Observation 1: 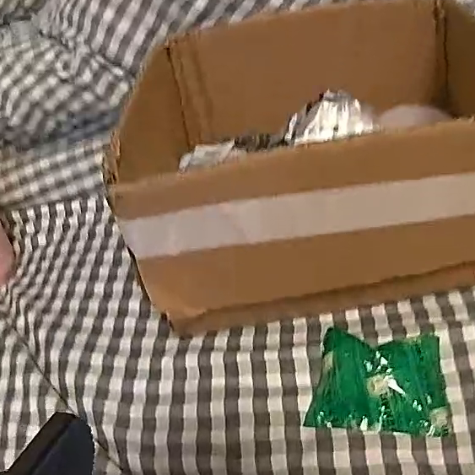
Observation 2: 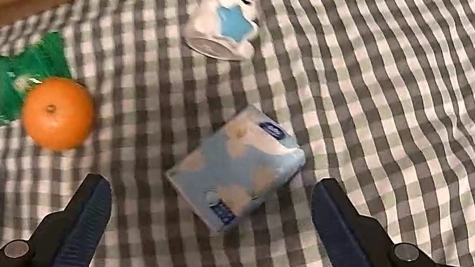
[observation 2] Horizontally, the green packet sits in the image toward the left.
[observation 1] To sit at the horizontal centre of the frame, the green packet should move left.
